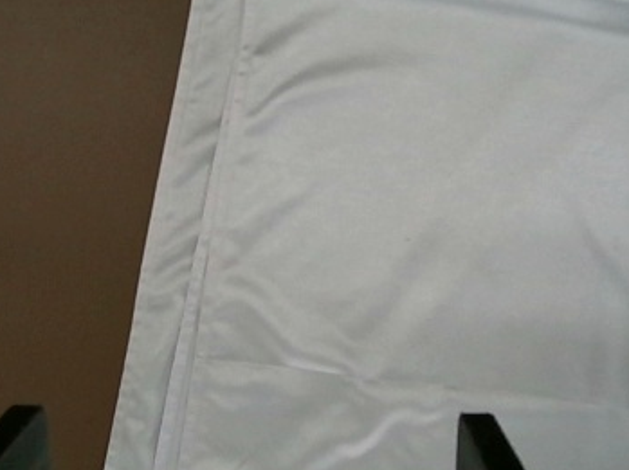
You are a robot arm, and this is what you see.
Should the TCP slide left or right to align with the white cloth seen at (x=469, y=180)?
right
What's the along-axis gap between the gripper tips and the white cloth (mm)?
418 millimeters
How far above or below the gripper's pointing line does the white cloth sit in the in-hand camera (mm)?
25 millimeters up
